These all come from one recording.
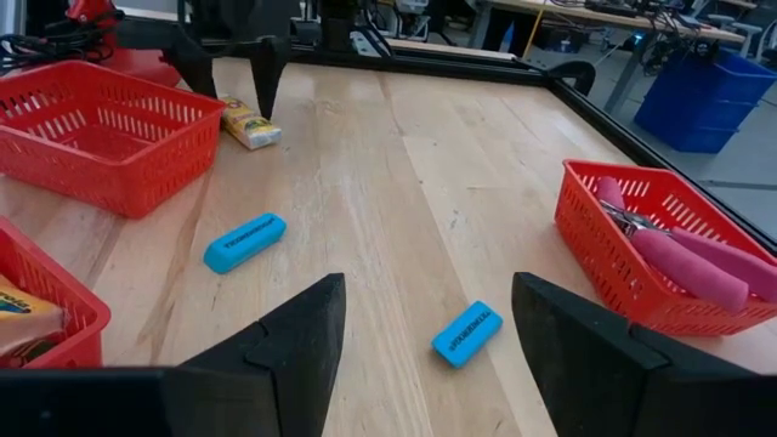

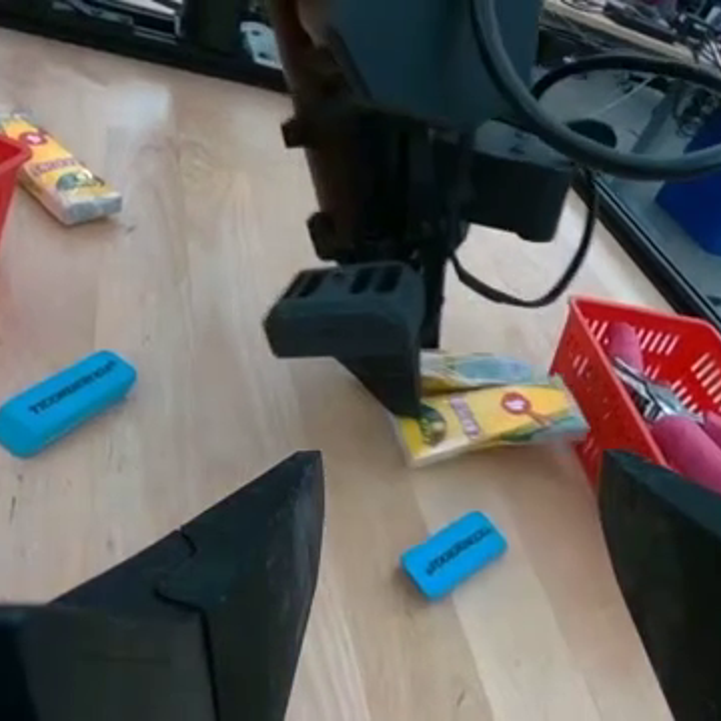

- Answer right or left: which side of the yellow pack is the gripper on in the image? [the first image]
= right
